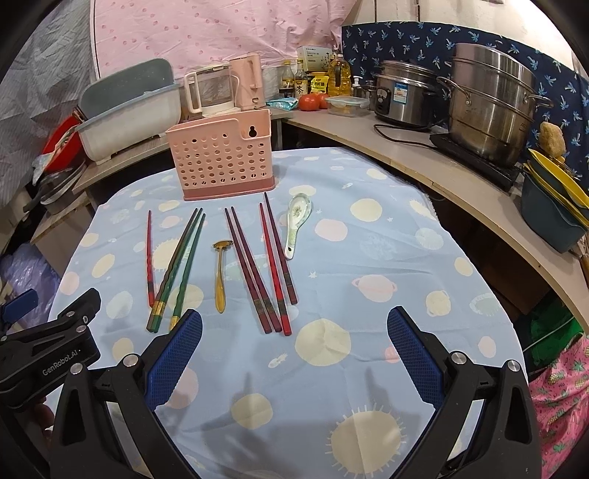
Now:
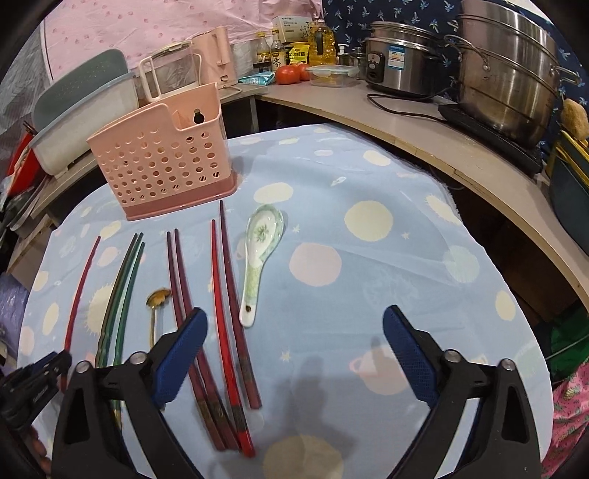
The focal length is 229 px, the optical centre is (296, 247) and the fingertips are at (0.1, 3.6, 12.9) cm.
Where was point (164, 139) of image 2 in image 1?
[231, 143]
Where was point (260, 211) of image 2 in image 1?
[297, 197]
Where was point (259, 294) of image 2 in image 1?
[296, 243]
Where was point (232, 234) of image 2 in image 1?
[274, 212]
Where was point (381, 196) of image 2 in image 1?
[375, 197]
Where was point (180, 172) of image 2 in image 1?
[238, 168]
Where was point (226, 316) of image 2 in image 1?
[275, 253]
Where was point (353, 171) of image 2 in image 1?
[358, 181]
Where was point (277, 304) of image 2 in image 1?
[307, 248]
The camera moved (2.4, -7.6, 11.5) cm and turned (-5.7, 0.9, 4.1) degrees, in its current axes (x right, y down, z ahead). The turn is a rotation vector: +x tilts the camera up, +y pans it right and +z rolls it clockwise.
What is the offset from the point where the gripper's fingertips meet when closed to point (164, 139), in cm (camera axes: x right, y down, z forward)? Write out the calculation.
Same point in image 1: (231, 143)
Lens distortion: too large to triangulate
Depth ≈ 20.9 cm
Right of the camera ≈ -15.2 cm
Down from the camera ≈ -12.4 cm
From the fingertips = (right, down, depth) − fingertips = (-15.2, -12.4, 20.9) − (0.1, 3.6, 12.9) = (-15.3, -16.0, 8.0) cm
Between the fingers? no
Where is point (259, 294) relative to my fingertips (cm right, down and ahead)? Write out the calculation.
Same point in image 1: (296, 243)
Lens distortion: small
Without the rotation = (296, 243) rotated by (5.7, -0.9, -4.1) degrees = (291, 220)
Disparity in y = 220 − 294 = -74 px
Pixels from centre = 220 − 247 = -27 px
Depth = (focal length × move down − pixels from centre × move ahead) / disparity = (229 × (-7.6) − (-27) × 11.5) / (-74) = (-1740.4 − (-310.5)) / (-74) = -1429.9 / (-74) = 19.3 cm
Right of the camera = (x − centre x) × depth / focal length = (259 − 296) × 19.3 / 229 = -3.1 cm
Down from the camera = (y − centre y) × depth / focal length = (294 − 247) × 19.3 / 229 = 4.0 cm
From the fingertips = (right, down, depth) − fingertips = (-3.1, 4.0, 19.3) − (0.1, 3.6, 12.9) = (-3.2, 0.4, 6.4) cm
Between the fingers? no
